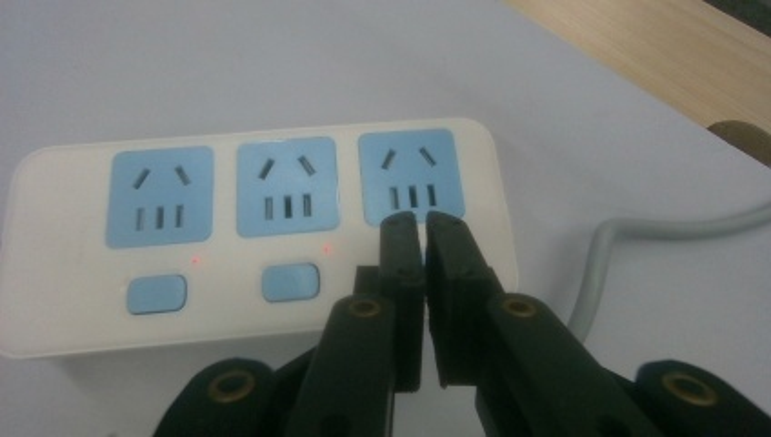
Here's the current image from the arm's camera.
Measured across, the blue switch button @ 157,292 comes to 1 centimetre.
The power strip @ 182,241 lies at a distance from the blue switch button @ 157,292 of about 2 centimetres.
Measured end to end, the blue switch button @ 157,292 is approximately 2 centimetres.
